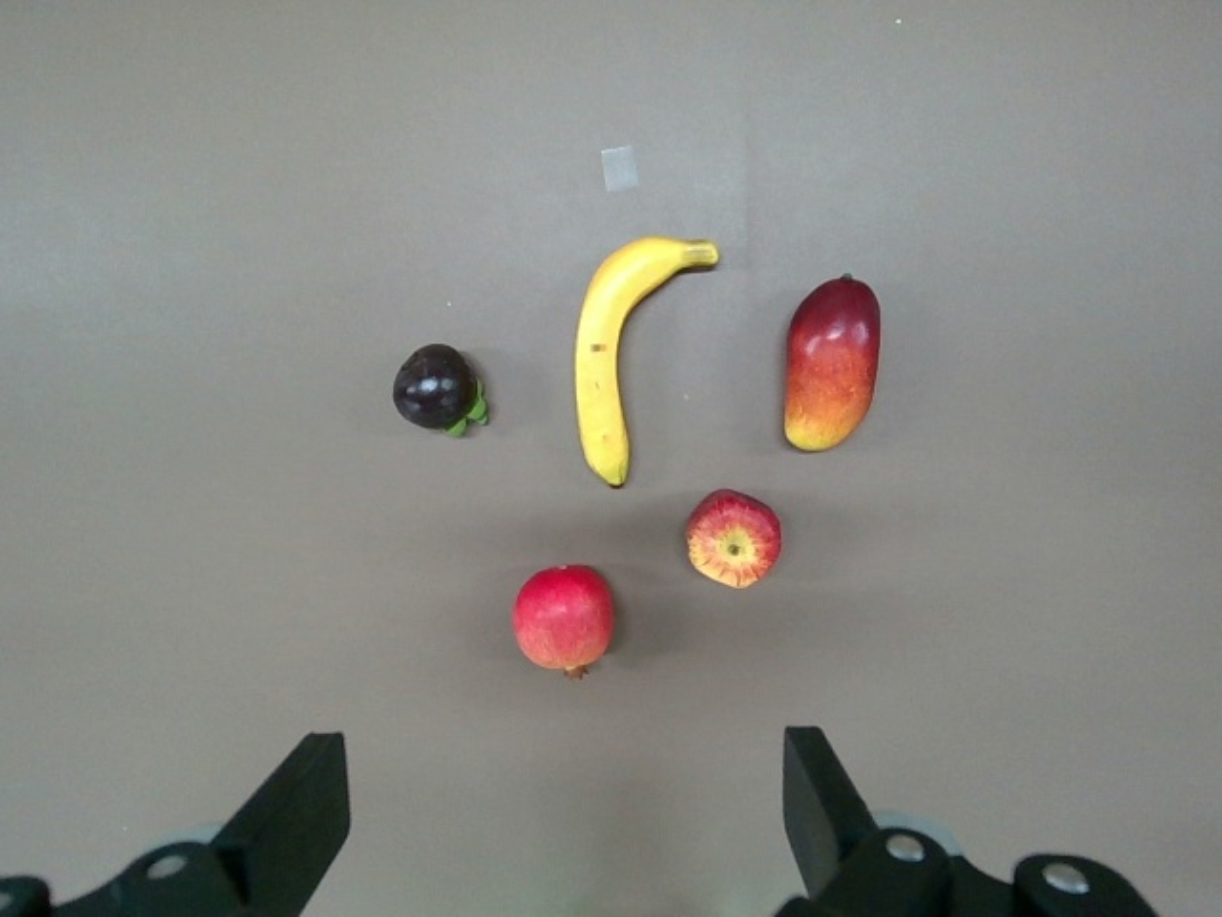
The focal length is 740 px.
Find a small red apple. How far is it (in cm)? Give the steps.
Location: (732, 526)
Edges: (690, 517), (773, 559)
Span in the image = sqrt((773 - 690)^2 + (559 - 517)^2) = 93 px
Physical span: about 6.5 cm
Distance from the camera = focal length * physical span / span in the image = 740 * 6.5 / 93 = 51.7 cm
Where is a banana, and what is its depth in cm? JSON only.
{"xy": [646, 262], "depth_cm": 52.1}
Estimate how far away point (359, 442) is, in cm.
59.5
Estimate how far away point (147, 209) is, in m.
0.57
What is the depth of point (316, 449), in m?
0.60
